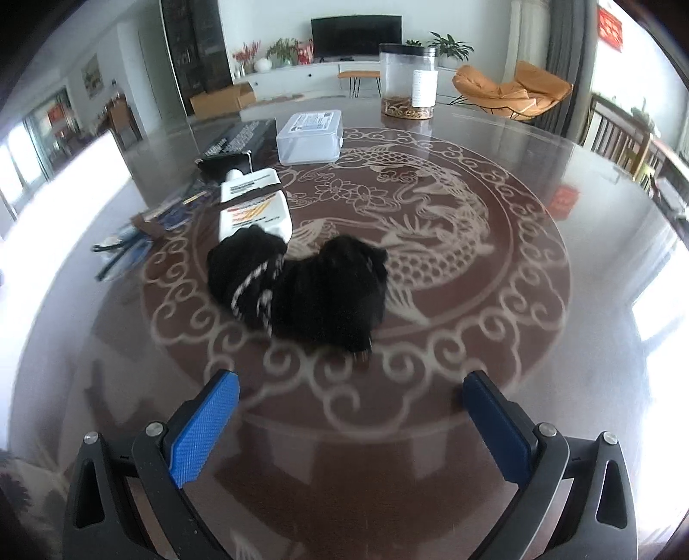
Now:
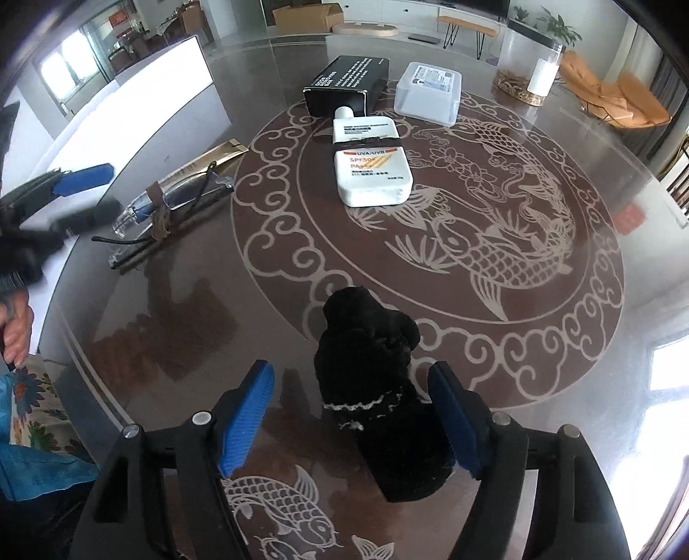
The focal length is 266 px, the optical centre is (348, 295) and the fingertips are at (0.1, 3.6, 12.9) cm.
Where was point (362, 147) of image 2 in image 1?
[245, 201]
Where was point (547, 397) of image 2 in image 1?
[516, 386]
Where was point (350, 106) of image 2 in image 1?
[239, 168]
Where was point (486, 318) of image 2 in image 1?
[401, 325]
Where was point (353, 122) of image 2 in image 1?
[239, 181]
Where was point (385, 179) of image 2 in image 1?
[263, 223]
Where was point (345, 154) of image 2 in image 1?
[228, 211]
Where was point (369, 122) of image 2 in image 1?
[253, 177]
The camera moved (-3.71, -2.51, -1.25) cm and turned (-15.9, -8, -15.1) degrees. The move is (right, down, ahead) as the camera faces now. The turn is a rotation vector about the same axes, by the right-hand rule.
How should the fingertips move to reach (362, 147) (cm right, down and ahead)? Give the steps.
Same point in image 1: (245, 201)
Lens distortion: large, but it has little effect on this depth
Without the rotation = (245, 201) rotated by (15.9, 8, 15.1) degrees = (314, 90)
Disparity in y = 90 − 147 = -57 px
Pixels from centre = 90 − 295 = -205 px
Depth = (focal length × move down − pixels from centre × move ahead) ÷ disparity = (266 × (-2.51) − (-205) × (-1.25)) ÷ (-57) = (-667.66 − 256.25) ÷ (-57) = -923.91 ÷ (-57) = 16.2 cm
Right of the camera ≈ 0.9 cm
Down from the camera ≈ -10.2 cm
From the fingertips = (right, down, depth) − fingertips = (0.9, -10.2, 16.2) − (0.1, 3.6, 12.9) = (0.8, -13.8, 3.3) cm
Between the fingers? no
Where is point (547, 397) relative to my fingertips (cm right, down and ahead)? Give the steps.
Same point in image 1: (516, 386)
Lens distortion: too large to triangulate
Depth by eye ≈ 12.3 cm
Right of the camera ≈ 12.5 cm
Down from the camera ≈ 6.4 cm
From the fingertips = (right, down, depth) − fingertips = (12.5, 6.4, 12.3) − (0.1, 3.6, 12.9) = (12.4, 2.8, -0.6) cm
Between the fingers? no
